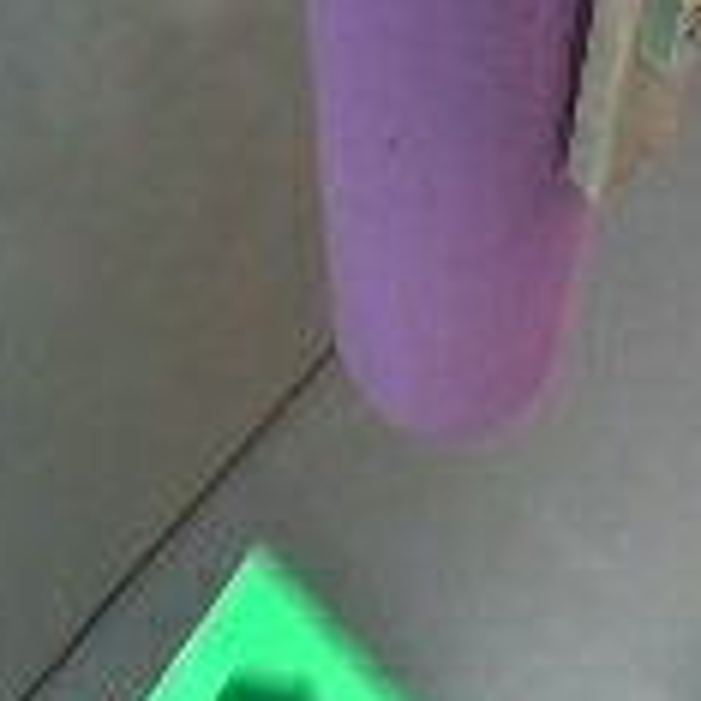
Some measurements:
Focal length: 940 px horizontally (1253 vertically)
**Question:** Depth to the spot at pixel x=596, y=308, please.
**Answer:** 47.3 centimeters.

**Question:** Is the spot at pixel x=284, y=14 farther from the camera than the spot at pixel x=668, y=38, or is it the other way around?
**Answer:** The spot at pixel x=284, y=14.

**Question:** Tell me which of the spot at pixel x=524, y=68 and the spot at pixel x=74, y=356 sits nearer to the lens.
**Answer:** The spot at pixel x=524, y=68.

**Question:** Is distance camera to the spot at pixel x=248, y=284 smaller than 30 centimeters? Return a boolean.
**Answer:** False

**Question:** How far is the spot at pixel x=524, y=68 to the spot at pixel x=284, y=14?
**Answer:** 32.3 centimeters.

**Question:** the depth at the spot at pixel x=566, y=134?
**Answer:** 14.6 centimeters.

